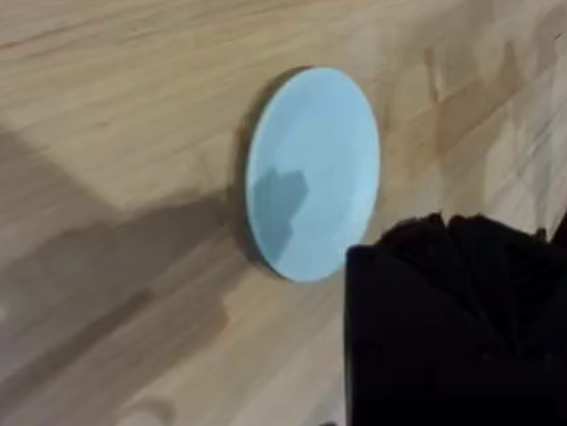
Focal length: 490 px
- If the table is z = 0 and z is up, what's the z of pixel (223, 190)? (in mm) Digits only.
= 0
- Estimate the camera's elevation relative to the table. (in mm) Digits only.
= 165
